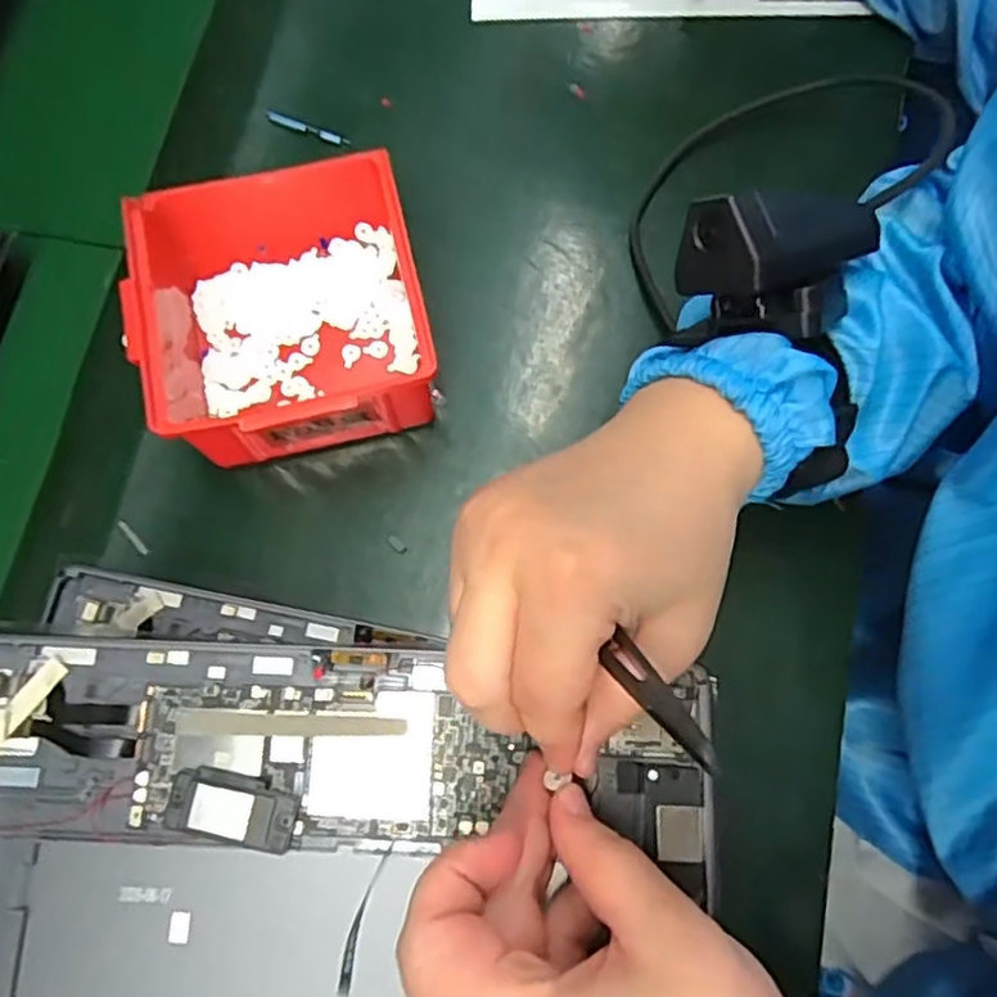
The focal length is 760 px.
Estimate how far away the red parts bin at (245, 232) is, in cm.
35.4
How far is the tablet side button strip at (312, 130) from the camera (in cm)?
42.0
